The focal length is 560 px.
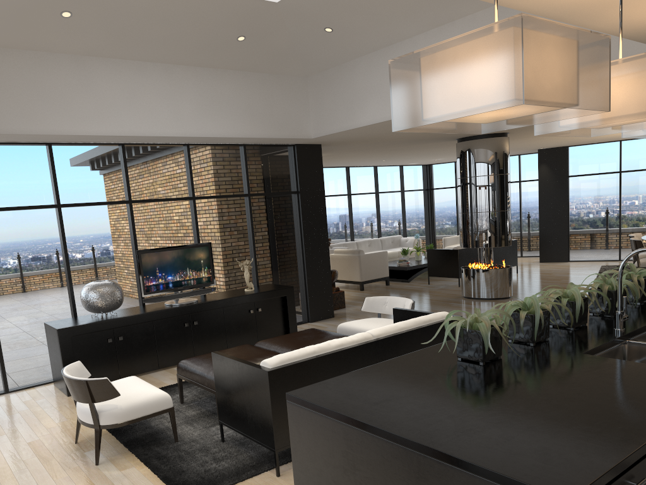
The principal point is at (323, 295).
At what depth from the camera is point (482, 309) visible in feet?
28.8

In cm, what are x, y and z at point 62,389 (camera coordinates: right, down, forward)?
(-284, 102, 607)

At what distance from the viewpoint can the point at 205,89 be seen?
6.78 metres

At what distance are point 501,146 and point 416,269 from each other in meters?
4.01

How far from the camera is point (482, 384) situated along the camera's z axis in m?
2.14

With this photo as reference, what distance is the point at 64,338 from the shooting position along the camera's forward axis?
5.87 meters

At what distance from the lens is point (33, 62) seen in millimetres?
5614

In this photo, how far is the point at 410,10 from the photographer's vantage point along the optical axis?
222 inches

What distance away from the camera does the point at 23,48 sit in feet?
18.2

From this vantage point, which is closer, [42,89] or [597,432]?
[597,432]

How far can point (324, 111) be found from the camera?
751 centimetres

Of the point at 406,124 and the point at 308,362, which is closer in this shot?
the point at 406,124

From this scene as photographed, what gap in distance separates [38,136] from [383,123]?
12.8ft

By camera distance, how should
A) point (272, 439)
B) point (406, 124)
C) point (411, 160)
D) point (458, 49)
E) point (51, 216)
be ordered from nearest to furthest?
point (458, 49)
point (406, 124)
point (272, 439)
point (51, 216)
point (411, 160)

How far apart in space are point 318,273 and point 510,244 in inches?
130

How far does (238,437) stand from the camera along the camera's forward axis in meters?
4.48

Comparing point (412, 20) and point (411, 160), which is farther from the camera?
point (411, 160)

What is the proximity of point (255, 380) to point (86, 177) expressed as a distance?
4.17 meters

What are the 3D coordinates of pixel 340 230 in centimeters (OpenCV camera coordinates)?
(46, -167, 1427)

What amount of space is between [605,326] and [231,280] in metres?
5.78

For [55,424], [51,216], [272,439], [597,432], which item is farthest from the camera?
[51,216]

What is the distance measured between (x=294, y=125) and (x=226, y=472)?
5166 mm

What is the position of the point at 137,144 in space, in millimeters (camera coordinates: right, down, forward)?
(-2306, -1872, 6912)
